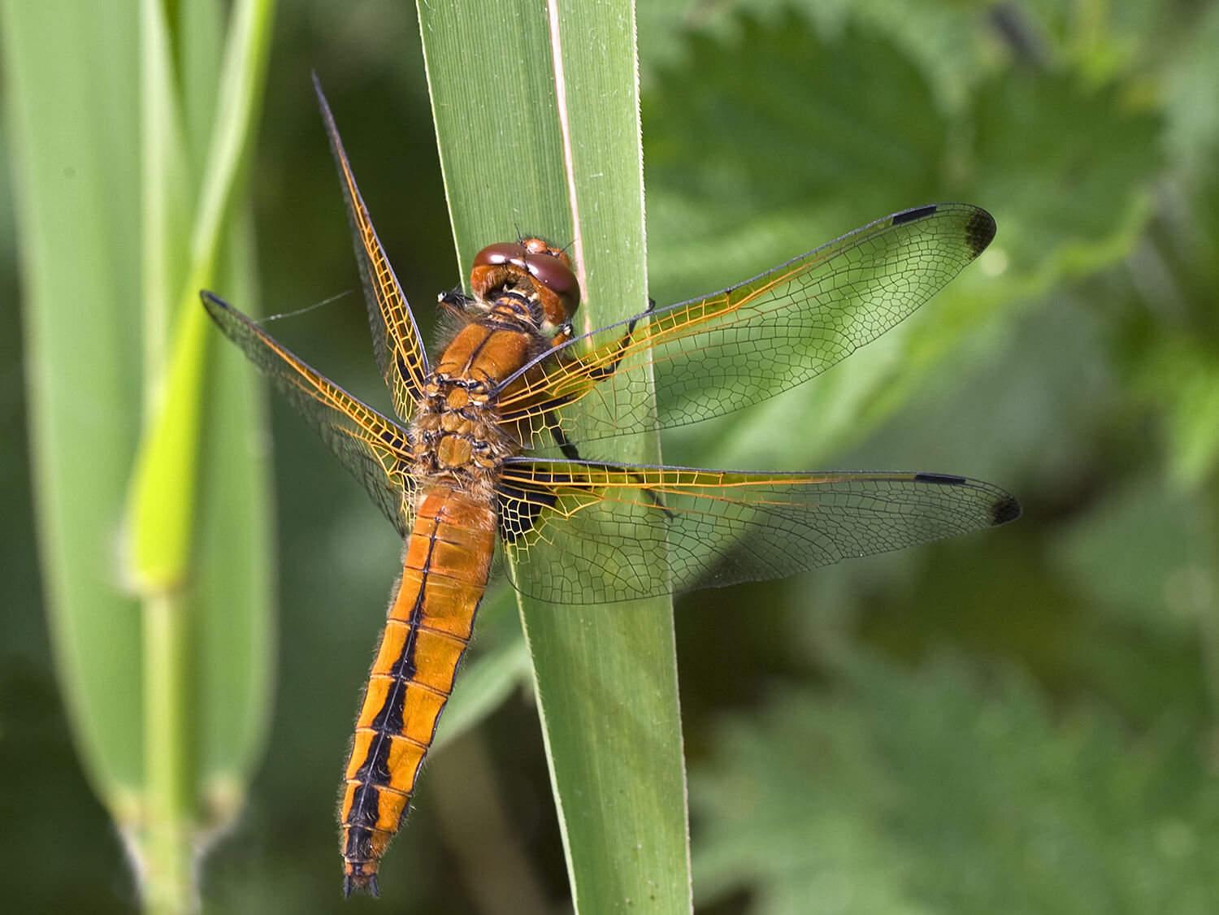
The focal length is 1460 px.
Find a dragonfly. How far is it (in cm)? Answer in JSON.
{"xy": [548, 431], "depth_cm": 9.8}
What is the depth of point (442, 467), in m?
0.100
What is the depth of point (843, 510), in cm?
9.2
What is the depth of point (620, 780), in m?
0.084
